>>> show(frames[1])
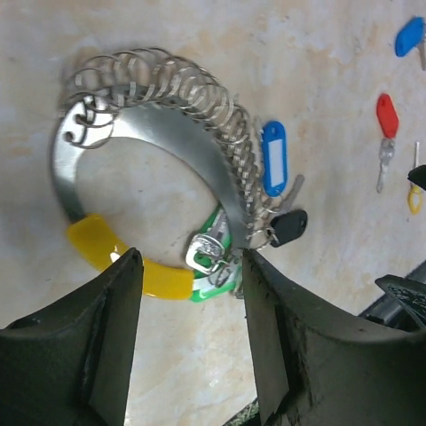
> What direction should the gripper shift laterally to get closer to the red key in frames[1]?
right
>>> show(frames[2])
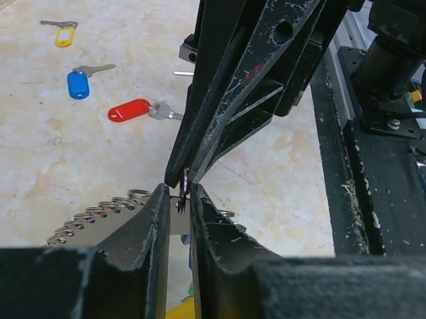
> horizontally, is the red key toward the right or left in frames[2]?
left
